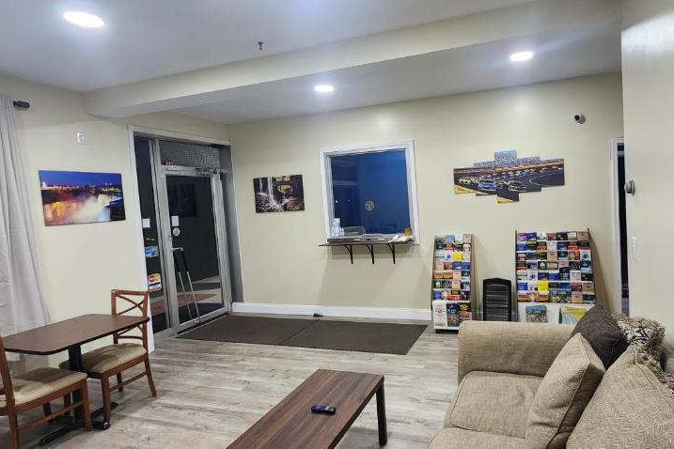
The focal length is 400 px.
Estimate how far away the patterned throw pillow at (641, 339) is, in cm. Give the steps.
Edges: (612, 316), (662, 351)
Physical size ≈ 25.4 cm
Apparent size = √((662 - 612)² + (351 - 316)²) = 61 px
Depth = focal length · physical size / apparent size = 400 · 25.4 / 61 = 166.6 cm
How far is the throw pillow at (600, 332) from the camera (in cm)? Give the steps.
Edges: (582, 315), (621, 354)
Physical size ≈ 24.0 cm
Apparent size = √((621 - 582)² + (354 - 315)²) = 55 px
Depth = focal length · physical size / apparent size = 400 · 24.0 / 55 = 174.5 cm
